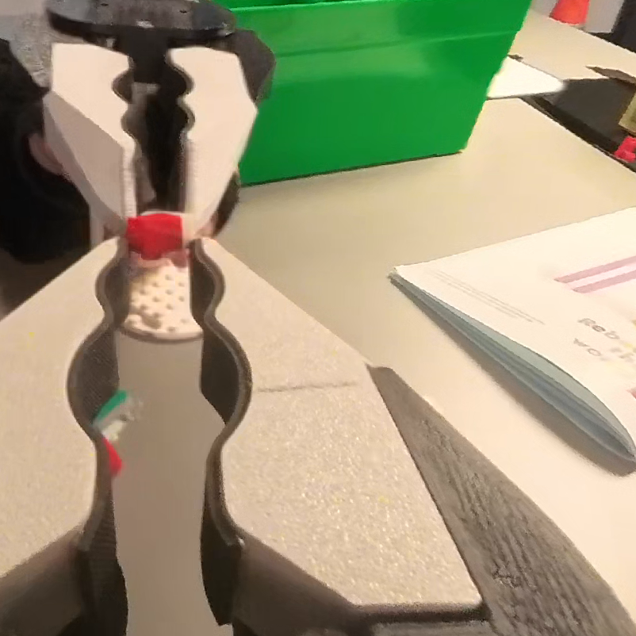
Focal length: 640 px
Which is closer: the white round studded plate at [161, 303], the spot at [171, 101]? spot at [171, 101]
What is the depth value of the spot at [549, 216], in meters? 0.393
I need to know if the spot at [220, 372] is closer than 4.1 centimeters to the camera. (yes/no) no
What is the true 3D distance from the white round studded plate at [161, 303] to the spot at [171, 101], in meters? 0.093
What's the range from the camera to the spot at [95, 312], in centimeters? 10.2
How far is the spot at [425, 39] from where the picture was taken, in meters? 0.372
